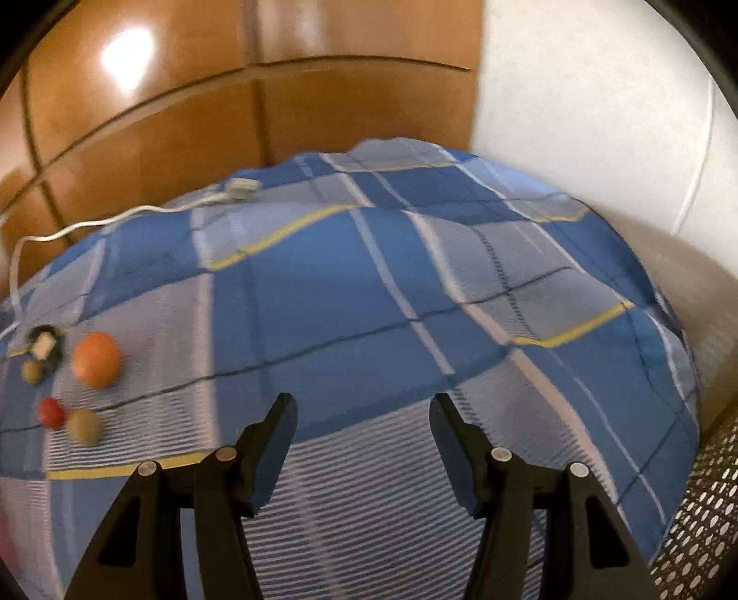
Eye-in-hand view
[request] please estimate depth for point (561,381)
Roughly is fine.
[reply] 12 cm.
[request] Let me know the depth of point (421,248). Roughly is fine.
[reply] 20 cm.
[request] Estimate the distance from the camera to point (317,190). Roughly is fine.
[reply] 30 cm.
[request] Point (302,122) from point (307,236), distance? Roughly is fine.
[reply] 27 cm.
